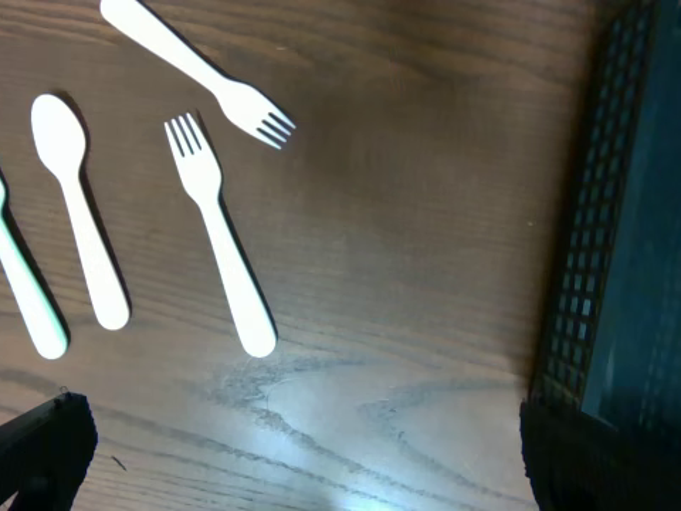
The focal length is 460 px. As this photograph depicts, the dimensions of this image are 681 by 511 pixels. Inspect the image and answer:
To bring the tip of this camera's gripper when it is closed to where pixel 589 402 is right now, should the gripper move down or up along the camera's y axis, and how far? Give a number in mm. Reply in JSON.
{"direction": "down", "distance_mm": 38}

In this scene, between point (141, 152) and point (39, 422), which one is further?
point (141, 152)

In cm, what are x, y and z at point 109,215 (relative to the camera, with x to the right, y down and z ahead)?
(-15.6, -2.7, 29.8)

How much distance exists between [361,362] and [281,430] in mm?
69

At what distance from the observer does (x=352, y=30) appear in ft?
0.98

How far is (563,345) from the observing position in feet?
0.88

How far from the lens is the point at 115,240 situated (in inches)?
11.73

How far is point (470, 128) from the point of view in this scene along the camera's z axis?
298 millimetres

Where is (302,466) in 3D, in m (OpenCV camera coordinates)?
(-0.025, 0.138, 0.298)

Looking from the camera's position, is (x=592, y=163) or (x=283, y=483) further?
(x=283, y=483)

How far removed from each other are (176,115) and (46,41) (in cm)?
10.8

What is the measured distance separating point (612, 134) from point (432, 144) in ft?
0.32

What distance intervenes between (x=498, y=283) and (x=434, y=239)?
4.8 cm

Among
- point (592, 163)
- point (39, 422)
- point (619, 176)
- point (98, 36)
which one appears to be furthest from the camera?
point (98, 36)

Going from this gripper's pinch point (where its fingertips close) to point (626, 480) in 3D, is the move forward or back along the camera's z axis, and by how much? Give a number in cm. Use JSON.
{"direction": "back", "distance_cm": 2.6}

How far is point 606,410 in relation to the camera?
0.955 ft

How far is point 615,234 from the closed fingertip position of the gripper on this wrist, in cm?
20.6

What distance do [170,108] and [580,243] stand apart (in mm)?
266

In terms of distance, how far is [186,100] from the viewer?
0.977ft

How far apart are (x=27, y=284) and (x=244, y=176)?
166 millimetres

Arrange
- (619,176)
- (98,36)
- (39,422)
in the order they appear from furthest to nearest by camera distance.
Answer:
(98,36), (619,176), (39,422)

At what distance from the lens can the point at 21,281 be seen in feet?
0.96

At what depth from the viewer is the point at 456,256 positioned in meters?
0.30

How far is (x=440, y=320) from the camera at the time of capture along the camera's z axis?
0.978 feet

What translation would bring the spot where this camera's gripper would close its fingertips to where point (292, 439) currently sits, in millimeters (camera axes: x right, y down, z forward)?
(-22, 86, 204)

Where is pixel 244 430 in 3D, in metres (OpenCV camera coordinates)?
(-0.064, 0.116, 0.298)

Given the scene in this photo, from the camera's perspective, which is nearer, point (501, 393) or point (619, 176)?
point (619, 176)
